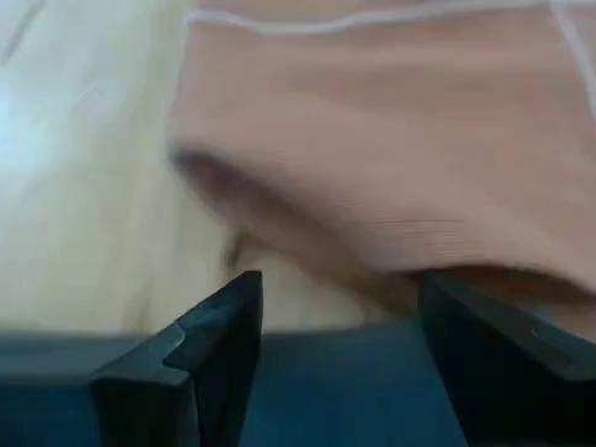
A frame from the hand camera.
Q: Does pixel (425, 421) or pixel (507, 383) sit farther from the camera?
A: pixel (425, 421)
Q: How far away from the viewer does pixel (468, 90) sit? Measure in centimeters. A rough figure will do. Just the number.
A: 16
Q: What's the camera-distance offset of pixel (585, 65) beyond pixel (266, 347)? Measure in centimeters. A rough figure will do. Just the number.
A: 4
